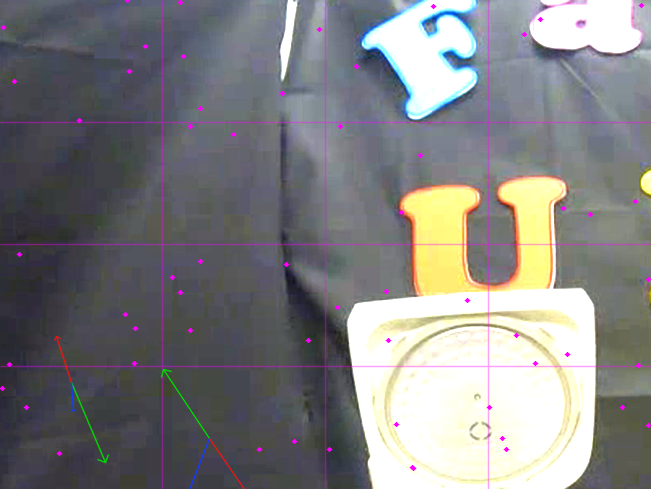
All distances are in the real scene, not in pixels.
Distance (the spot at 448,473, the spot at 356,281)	60 cm.
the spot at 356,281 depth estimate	102 cm.
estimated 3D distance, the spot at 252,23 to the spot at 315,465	110 cm.
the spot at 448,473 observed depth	45 cm.
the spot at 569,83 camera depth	90 cm.
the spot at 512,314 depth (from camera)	43 cm.
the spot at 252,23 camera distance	111 cm.
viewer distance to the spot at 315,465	100 cm.
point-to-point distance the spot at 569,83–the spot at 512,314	70 cm.
